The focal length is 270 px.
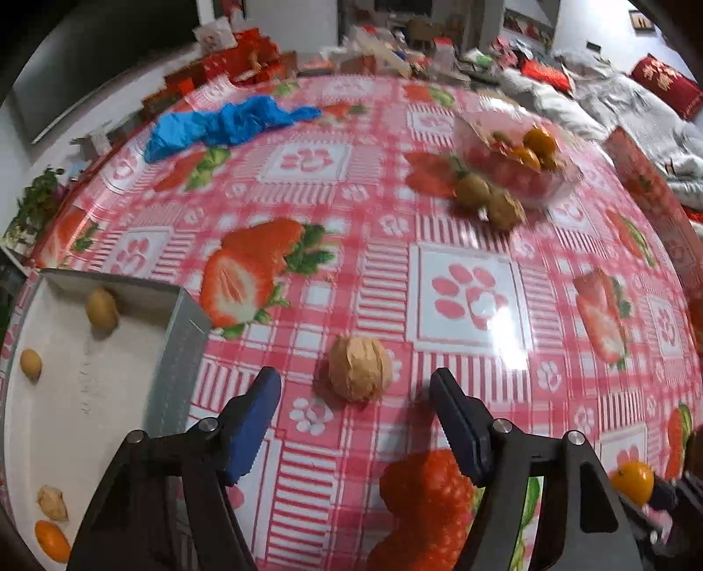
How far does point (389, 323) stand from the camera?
0.139m

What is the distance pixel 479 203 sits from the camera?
17.1cm

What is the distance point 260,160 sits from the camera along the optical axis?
0.720 ft

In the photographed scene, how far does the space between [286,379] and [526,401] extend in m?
0.125

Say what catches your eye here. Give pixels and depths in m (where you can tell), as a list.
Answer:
- small tan fruit [30, 363]
- white tray [175, 334]: 0.102 m
- green-brown fruit [102, 310]
- tan walnut [360, 369]: 0.109 m
- orange fruit [52, 547]
- strawberry tablecloth [462, 299]: 0.146 m

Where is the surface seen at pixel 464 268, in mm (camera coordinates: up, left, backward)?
(20, -68, -157)

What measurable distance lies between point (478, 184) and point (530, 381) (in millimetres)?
136

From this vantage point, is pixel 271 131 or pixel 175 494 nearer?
pixel 175 494

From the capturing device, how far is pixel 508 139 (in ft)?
0.659

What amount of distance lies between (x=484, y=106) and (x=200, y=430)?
511 millimetres

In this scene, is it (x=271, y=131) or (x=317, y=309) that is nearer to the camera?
(x=317, y=309)

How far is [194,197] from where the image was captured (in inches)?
7.74

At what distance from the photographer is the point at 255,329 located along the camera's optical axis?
13.7cm

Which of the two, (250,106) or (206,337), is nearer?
(206,337)

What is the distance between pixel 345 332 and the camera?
136mm

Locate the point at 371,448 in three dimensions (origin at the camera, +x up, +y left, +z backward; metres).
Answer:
(-0.066, -0.008, -0.108)

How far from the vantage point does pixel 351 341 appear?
11.4 centimetres
